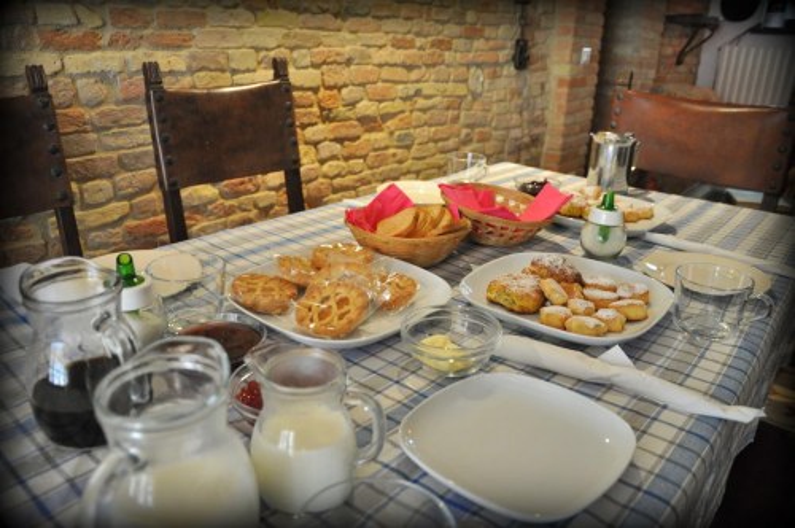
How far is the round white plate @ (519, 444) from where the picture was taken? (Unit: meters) Around 0.837 meters.
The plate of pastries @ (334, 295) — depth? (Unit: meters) I'd say 1.013 meters.
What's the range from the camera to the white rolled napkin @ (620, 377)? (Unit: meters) Looks like 0.924 meters.
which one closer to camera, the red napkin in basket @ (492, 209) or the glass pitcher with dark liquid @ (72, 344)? The glass pitcher with dark liquid, it seems.
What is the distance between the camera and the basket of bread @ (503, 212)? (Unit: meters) It's roughly 1.341 meters from the lens.
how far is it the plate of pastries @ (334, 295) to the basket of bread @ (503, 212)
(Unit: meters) About 0.444 meters apart.
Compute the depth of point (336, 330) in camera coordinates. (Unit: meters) The camera is 0.979 meters from point (336, 330).
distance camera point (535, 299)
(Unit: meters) The depth is 1.080 meters.
